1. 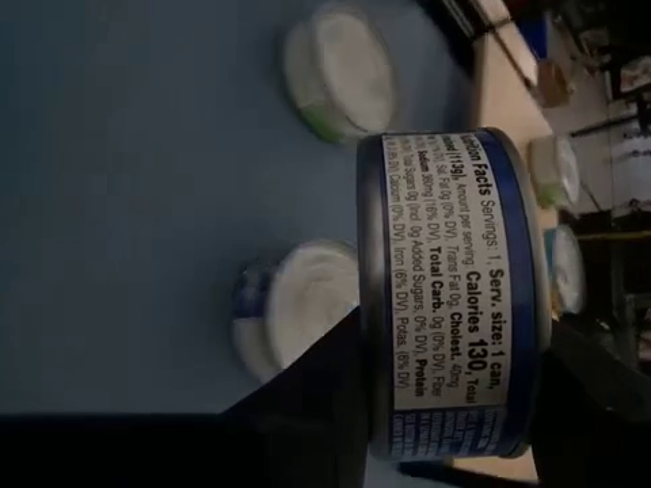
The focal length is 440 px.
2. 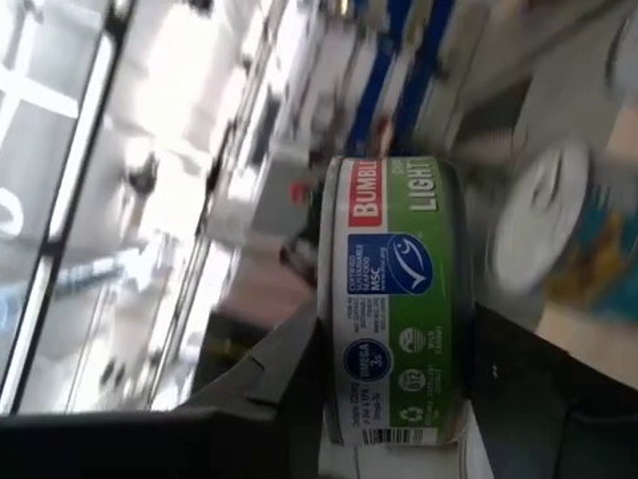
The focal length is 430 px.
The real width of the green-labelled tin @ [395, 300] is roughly 0.031 meters.
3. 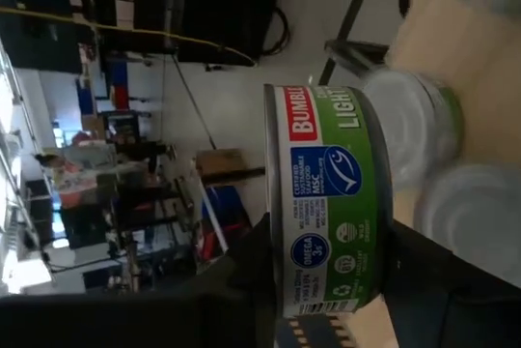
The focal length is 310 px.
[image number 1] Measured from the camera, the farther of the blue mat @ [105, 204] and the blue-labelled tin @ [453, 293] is the blue mat.
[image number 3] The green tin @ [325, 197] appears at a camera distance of 0.082 meters.
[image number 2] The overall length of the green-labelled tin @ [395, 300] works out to 0.069 meters.
